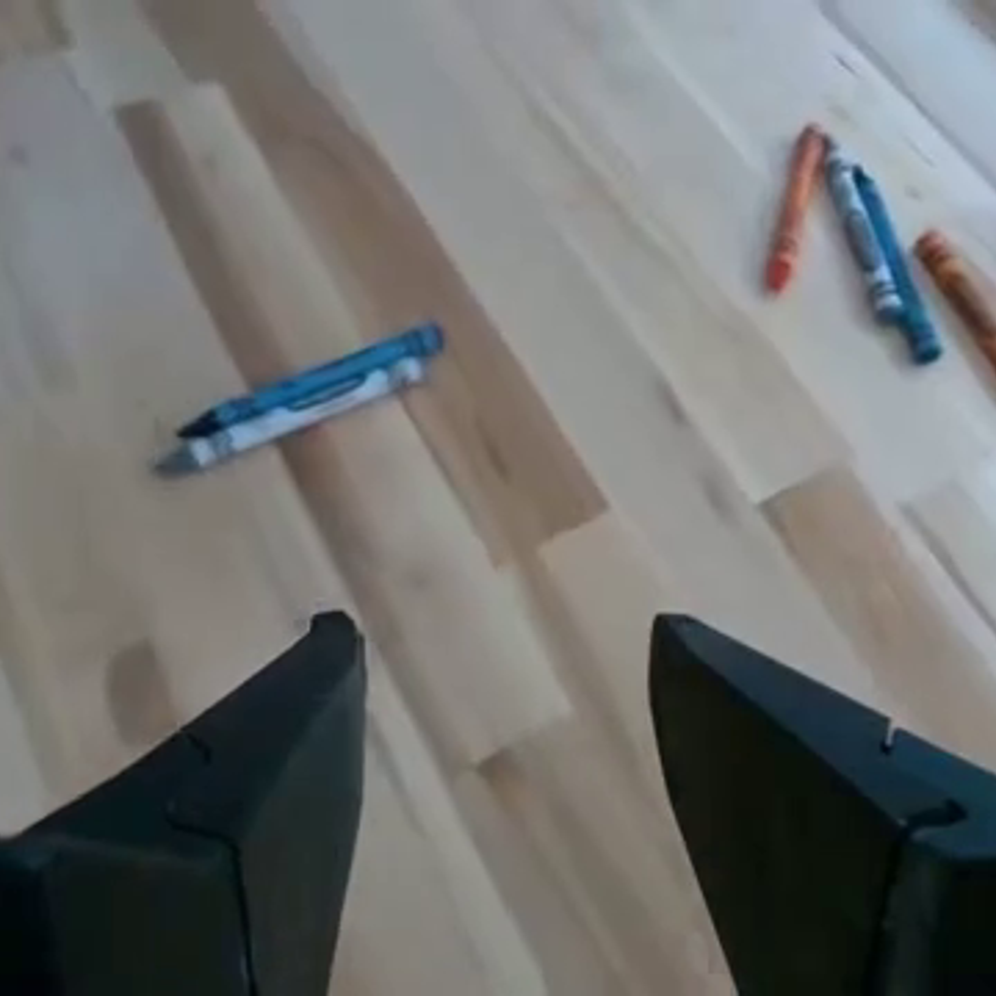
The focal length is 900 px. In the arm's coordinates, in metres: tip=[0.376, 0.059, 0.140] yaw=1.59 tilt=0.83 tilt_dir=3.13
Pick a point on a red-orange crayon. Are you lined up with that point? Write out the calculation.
Red-orange crayon: at (812, 148)
Spot straight below the gripper: (458, 813)
Error right in the image: about 0.143 m
Error up in the image: about 0.254 m
Image right, in the arm's axes = (cos(yaw), sin(yaw)) = (cos(1.59), sin(1.59)) = (-0.019, 1.000)
Image up, in the arm's axes = (-sin(yaw), cos(yaw)) = (-1.000, -0.019)
Move = error right * image right + error up * image up = 0.143 * (-0.019, 1.000) + 0.254 * (-1.000, -0.019) = (-0.257, 0.138) m
Target = tip + move = (0.376, 0.059) + (-0.257, 0.138) = (0.119, 0.197) m
Length of the move = sqrt((-0.257)^2 + 0.138^2) = 0.292 m
Lined up (within 0.02 m)? 0.292 >= 0.02, so no
